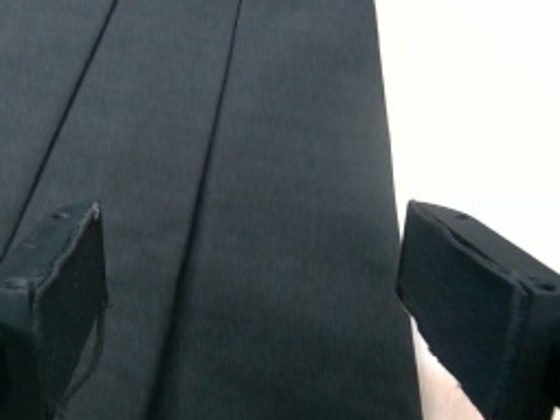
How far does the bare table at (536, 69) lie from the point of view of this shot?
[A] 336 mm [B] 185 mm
B
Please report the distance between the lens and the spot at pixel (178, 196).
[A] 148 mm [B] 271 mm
A
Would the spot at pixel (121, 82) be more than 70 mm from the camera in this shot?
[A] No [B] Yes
B
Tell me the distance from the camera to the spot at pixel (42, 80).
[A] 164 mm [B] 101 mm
A
